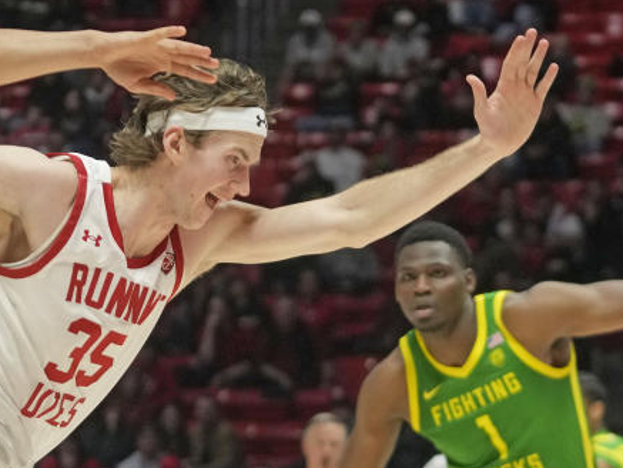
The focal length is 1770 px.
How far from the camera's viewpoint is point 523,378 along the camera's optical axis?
6.30m

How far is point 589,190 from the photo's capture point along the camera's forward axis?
1365 cm

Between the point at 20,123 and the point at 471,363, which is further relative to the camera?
the point at 20,123

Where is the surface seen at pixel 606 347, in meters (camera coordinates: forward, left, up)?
(12.93, -2.11, -0.81)

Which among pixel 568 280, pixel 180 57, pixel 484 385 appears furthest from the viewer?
pixel 568 280

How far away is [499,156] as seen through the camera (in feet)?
15.4

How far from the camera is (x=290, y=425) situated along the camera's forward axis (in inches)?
489

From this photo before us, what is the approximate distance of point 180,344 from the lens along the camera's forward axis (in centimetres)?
1295

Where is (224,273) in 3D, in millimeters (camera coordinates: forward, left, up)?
(13173, 646, -292)

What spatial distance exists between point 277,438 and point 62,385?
8313mm

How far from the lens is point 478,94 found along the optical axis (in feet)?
14.9

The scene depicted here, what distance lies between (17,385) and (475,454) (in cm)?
260

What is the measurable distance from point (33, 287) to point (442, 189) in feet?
3.80

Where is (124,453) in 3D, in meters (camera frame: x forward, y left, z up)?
(11.79, 1.24, -1.46)

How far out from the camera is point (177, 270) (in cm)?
433

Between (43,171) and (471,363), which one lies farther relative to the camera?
(471,363)

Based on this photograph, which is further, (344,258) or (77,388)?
(344,258)

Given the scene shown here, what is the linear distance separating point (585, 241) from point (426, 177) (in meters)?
8.86

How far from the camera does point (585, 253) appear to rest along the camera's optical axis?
13.3 meters

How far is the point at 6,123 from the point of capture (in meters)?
14.8

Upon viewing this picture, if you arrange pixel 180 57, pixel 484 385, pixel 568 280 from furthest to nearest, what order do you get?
1. pixel 568 280
2. pixel 484 385
3. pixel 180 57

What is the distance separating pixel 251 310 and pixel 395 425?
6.57 metres

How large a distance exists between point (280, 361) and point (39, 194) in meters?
8.82
